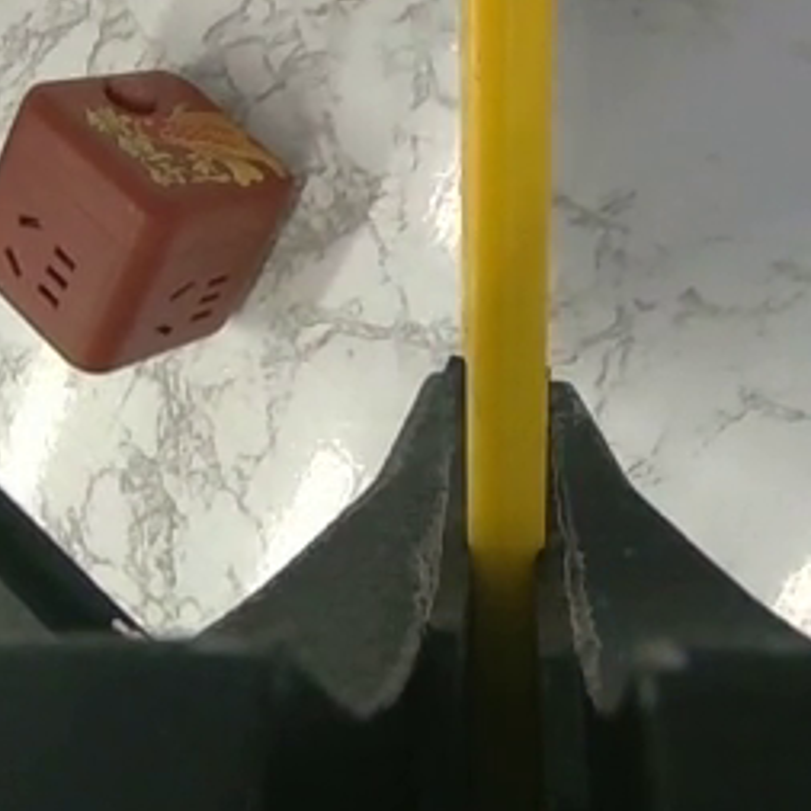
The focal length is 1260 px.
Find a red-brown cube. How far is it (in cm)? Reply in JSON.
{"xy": [129, 219], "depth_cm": 30.4}
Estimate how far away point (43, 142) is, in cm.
31.2
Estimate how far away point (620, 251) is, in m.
0.306
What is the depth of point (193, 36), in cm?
35.7
